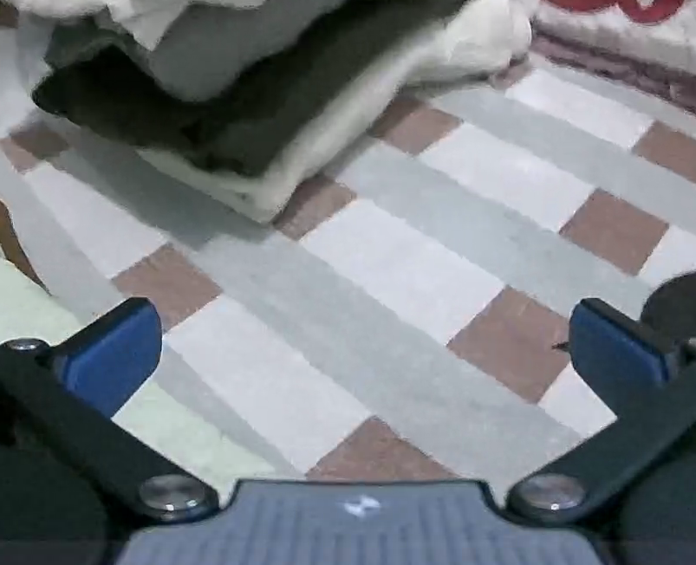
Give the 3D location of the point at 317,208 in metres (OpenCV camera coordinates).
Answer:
(-0.024, -0.059, 0.513)

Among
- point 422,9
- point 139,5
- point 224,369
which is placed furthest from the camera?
point 422,9

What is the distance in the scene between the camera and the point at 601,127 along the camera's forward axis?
22.33 inches

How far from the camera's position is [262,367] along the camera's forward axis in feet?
1.387

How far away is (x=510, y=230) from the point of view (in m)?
0.490

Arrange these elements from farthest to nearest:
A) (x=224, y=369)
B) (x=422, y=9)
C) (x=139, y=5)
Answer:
(x=422, y=9), (x=224, y=369), (x=139, y=5)

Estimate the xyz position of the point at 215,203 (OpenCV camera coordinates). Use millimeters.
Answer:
(-108, -63, 518)

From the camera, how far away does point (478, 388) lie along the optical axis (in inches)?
15.84

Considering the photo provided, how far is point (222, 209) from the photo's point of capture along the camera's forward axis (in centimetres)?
51.4

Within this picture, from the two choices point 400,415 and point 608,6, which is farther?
point 608,6

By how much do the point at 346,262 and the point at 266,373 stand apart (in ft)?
0.356

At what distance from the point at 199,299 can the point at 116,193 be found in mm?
147

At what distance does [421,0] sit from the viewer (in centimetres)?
51.4

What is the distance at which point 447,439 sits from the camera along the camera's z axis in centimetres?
38.0

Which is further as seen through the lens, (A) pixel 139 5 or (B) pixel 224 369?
(B) pixel 224 369

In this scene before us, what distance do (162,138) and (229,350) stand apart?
0.160 m

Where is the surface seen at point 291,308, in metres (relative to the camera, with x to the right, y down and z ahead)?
(-0.039, 0.019, 0.453)

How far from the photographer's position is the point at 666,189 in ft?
1.678

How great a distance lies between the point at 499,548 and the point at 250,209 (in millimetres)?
442

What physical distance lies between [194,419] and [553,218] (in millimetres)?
309

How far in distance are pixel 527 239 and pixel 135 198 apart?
0.325 m

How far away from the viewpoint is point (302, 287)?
1.523ft

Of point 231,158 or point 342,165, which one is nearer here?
point 231,158
